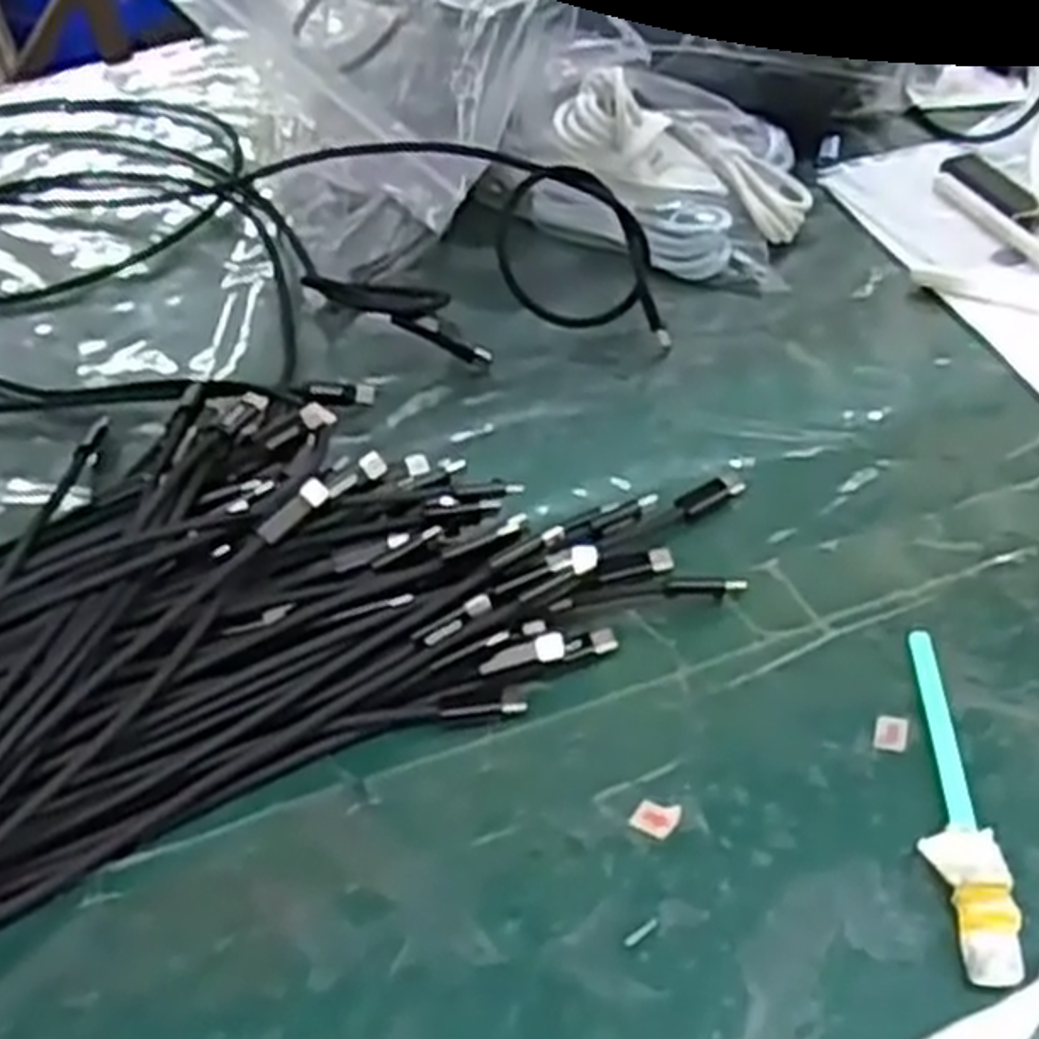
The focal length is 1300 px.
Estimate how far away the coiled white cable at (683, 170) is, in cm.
58.2
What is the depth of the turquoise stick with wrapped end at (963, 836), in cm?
36.3
